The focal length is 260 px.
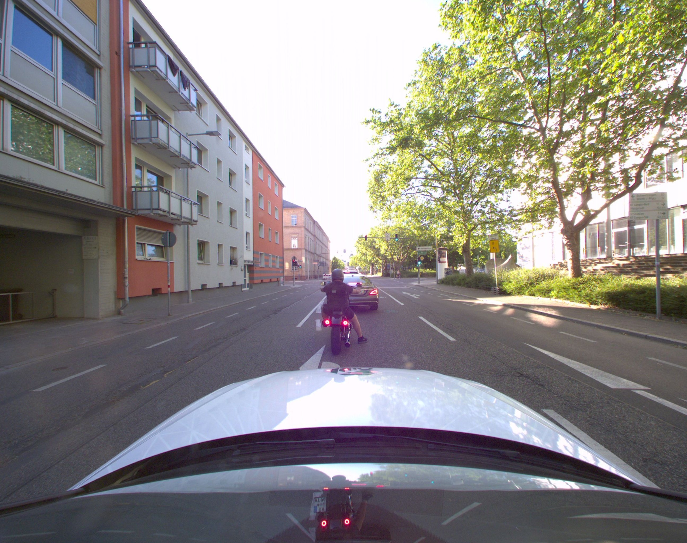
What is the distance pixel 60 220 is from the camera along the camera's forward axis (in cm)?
822

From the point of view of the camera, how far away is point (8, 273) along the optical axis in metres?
9.09

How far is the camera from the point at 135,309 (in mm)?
10293

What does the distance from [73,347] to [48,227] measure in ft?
15.5

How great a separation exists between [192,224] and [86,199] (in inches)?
188

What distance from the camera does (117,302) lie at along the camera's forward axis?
31.1 feet

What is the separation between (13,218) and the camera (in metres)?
7.05

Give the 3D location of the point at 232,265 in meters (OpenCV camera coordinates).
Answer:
(-8.26, -0.30, 18.35)

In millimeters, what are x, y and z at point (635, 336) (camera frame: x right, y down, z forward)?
(6770, 1536, 6052)

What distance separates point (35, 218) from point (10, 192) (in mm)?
1675

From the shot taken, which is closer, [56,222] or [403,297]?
[56,222]

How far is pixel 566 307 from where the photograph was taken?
943 cm

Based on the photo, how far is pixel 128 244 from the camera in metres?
9.88

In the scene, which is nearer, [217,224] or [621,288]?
[621,288]

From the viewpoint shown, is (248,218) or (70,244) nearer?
(70,244)

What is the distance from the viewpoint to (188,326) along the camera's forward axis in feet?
26.0

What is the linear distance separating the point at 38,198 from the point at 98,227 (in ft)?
7.08

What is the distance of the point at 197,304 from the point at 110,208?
5.78 metres

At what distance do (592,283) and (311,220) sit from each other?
51.8 meters

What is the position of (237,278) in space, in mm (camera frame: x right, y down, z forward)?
(-8183, 611, 18916)

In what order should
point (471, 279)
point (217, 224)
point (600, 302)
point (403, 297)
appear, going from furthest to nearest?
point (471, 279), point (217, 224), point (403, 297), point (600, 302)

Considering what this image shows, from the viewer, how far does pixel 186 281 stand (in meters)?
13.2

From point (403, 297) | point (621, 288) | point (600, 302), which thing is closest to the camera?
point (621, 288)
